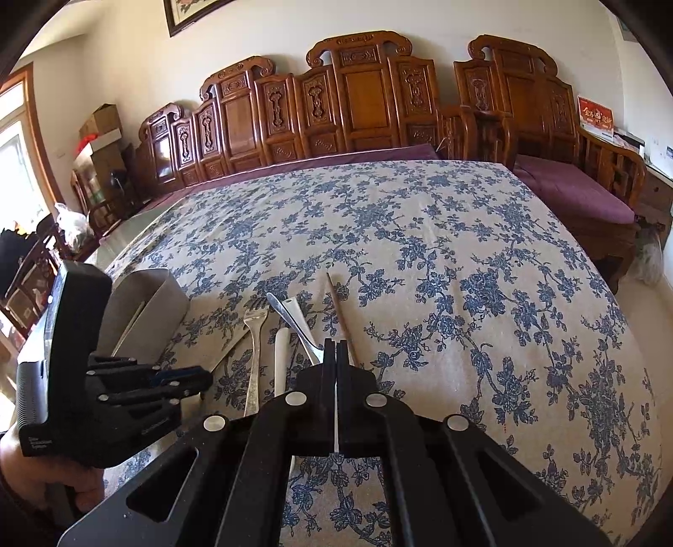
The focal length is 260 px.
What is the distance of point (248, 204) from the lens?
0.527m

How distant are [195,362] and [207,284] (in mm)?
132

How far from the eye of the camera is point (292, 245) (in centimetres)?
35.8

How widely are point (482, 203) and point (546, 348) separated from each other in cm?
27.9

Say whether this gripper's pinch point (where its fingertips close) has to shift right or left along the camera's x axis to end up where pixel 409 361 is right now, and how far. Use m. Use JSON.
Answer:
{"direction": "right", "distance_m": 0.058}

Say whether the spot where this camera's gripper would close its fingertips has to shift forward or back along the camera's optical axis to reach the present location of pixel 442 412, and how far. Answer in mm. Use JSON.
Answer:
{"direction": "forward", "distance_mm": 28}

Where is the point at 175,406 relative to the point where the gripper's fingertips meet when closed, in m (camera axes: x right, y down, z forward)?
(-0.105, 0.044, 0.003)

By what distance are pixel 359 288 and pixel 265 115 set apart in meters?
1.322

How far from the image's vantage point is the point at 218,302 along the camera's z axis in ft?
0.968

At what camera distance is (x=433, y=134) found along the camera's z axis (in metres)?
1.009

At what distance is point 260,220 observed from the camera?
447mm

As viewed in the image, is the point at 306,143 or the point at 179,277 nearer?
the point at 179,277

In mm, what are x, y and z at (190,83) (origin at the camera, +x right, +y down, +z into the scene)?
(-928, -1287, 1093)

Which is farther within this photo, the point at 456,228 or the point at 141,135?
the point at 141,135

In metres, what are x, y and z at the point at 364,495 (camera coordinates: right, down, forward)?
(0.019, 0.136, 0.125)

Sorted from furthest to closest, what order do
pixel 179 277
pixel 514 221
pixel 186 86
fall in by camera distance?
pixel 186 86 > pixel 179 277 > pixel 514 221

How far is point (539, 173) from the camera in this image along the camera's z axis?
0.632 m

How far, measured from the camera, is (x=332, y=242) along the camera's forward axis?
344 millimetres

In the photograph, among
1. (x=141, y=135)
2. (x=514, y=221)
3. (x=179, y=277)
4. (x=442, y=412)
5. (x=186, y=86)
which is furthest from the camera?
(x=141, y=135)

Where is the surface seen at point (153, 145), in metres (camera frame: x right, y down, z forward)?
(-1.339, -1.021, 1.360)

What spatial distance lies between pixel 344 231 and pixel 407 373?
0.743 feet

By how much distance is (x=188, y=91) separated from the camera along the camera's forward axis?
1.127m

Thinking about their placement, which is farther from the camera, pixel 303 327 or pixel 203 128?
pixel 203 128

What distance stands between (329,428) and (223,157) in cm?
161.6

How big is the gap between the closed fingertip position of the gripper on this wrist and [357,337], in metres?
0.097

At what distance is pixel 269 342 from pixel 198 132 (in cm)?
164.6

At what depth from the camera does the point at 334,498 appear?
12.6 centimetres
